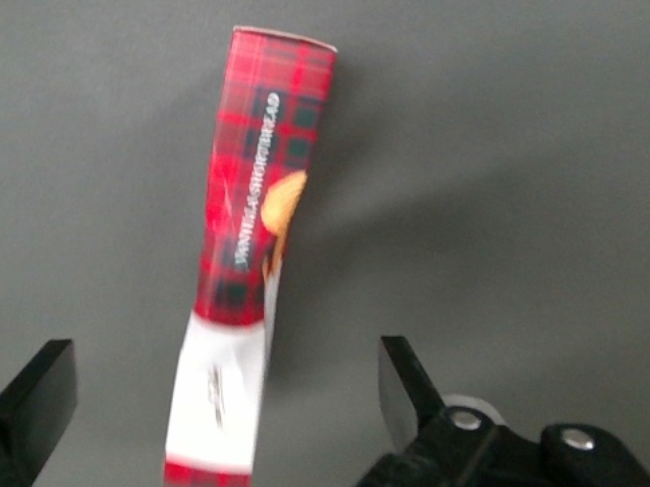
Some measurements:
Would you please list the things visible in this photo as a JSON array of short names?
["red tartan and white vanilla shortbread box", "left black gripper finger", "right black gripper finger"]
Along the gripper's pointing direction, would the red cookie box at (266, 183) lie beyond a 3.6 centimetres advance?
yep
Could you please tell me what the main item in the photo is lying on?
A plain grey surface
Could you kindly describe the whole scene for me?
A long, narrow vanilla shortbread box with a red tartan and white design lies on a plain grey surface. Black gripper fingers reach in from the lower left and lower right, and soft shadows fall across the surface to the right of the box. The image is slightly blurry.
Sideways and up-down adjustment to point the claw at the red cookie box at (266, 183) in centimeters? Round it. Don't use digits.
right: one centimetre; up: four centimetres
